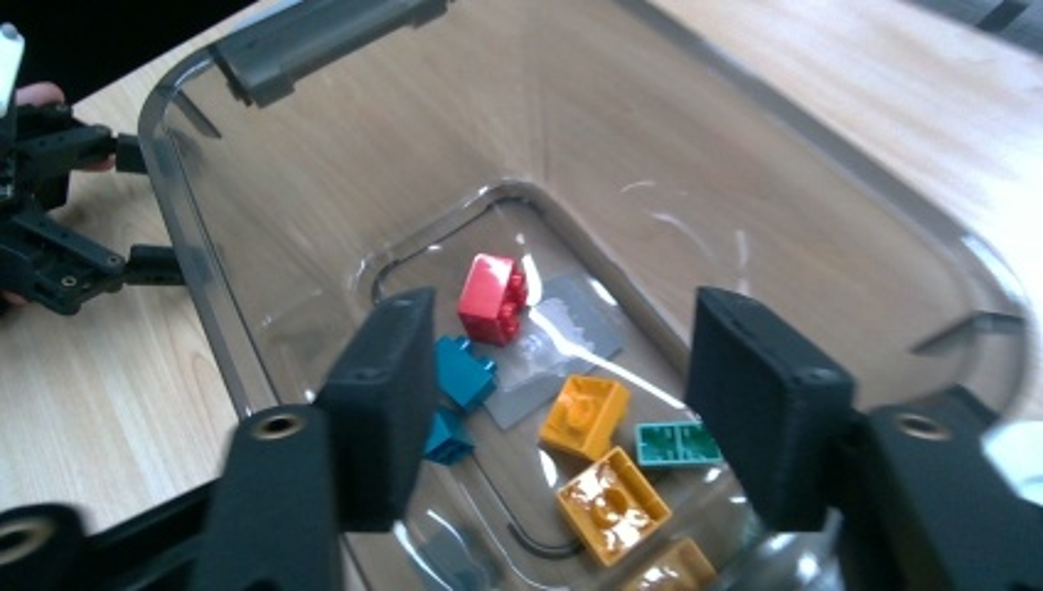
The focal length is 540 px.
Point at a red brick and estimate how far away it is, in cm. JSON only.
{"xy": [493, 296], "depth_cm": 23.9}
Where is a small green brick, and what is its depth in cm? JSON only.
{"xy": [680, 442], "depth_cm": 21.4}
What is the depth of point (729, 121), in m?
0.170
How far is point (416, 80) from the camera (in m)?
0.253
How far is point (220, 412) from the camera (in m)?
0.265
